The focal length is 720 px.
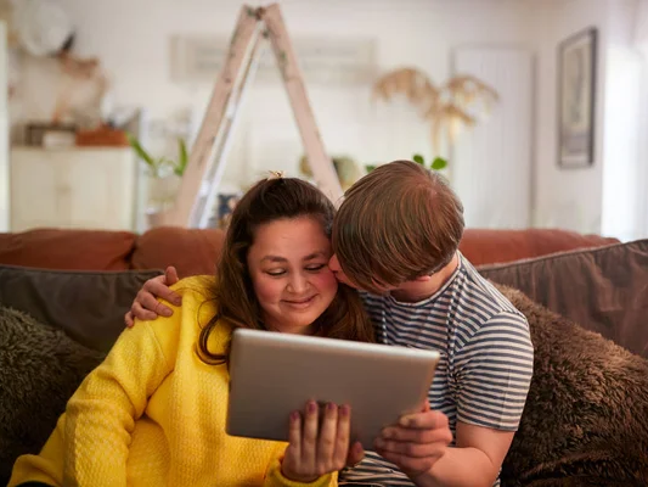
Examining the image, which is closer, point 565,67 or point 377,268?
point 377,268

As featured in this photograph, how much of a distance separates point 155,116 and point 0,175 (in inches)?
47.4

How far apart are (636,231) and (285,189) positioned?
145 inches

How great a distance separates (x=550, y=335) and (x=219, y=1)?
187 inches

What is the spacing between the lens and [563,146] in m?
5.11

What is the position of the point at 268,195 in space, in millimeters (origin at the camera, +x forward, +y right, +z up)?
(1321, -102, 88)

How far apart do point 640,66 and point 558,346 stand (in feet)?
11.6

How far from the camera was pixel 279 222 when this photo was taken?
4.23ft

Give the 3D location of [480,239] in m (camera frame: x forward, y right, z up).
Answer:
(1.96, 0.43, 0.01)

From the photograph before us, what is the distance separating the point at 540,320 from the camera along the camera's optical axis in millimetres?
1513

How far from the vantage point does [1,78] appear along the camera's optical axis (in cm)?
512

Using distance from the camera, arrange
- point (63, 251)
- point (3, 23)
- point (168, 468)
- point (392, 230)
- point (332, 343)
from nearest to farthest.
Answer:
point (332, 343), point (392, 230), point (168, 468), point (63, 251), point (3, 23)

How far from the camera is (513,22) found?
18.6ft

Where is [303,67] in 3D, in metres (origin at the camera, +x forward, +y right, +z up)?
(5.60, -0.16, 1.36)

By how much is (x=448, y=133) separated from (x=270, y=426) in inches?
186

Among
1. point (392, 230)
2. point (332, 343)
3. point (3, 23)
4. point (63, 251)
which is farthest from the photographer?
point (3, 23)

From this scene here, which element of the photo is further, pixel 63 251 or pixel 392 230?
pixel 63 251

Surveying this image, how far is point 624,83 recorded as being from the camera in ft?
14.4

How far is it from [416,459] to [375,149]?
15.8ft

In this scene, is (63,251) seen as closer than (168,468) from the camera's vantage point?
No

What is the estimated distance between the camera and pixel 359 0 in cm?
568

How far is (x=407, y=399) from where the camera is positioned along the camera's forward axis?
0.94 m

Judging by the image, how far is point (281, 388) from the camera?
0.94 m
